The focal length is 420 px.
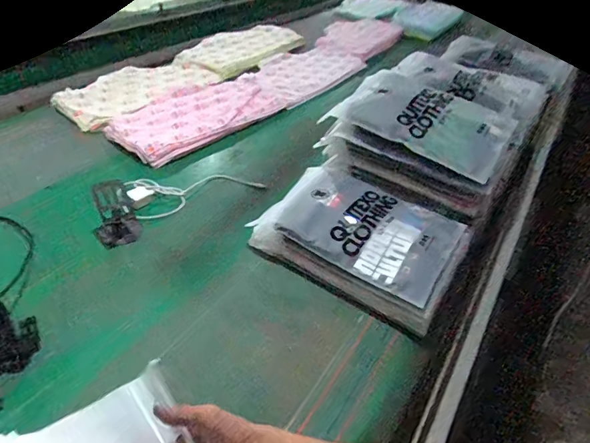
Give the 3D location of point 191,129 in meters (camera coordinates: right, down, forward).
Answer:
(-0.269, -0.239, 1.083)

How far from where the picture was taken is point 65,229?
0.791 m

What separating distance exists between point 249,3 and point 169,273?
7.095ft

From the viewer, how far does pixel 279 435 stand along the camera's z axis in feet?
1.448

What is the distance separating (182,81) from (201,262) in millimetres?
773

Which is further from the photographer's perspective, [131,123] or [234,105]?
[234,105]

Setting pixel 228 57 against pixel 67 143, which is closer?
pixel 67 143

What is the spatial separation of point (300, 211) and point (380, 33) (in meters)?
1.529

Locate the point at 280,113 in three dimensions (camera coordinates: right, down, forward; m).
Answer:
(-0.042, -0.319, 1.229)

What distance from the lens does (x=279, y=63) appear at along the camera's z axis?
1.450 meters

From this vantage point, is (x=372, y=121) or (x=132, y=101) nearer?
(x=372, y=121)

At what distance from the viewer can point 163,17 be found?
7.513ft

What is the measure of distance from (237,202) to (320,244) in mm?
260

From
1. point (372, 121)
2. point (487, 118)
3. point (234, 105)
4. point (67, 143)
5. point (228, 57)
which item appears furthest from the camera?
point (228, 57)

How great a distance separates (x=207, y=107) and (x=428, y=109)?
2.040ft

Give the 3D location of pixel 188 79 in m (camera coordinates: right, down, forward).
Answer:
(-0.346, -0.464, 1.361)

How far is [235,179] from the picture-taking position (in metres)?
0.995

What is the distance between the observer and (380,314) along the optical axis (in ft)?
2.309

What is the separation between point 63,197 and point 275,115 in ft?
2.036

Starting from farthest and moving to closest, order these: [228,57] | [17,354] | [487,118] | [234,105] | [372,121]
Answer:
[228,57]
[234,105]
[487,118]
[372,121]
[17,354]

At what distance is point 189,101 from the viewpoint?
3.811 ft

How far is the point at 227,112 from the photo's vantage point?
1172 mm

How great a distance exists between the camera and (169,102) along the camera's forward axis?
45.00 inches
